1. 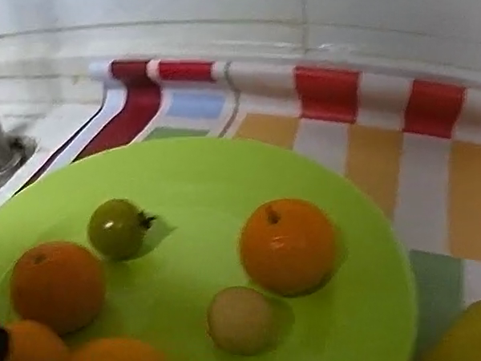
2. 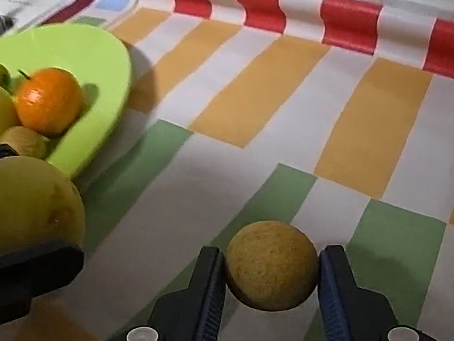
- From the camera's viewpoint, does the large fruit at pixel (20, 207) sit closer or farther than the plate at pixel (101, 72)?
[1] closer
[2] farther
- [1] closer
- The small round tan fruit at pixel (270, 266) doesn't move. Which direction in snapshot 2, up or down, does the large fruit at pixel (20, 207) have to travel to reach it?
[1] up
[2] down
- [2] down
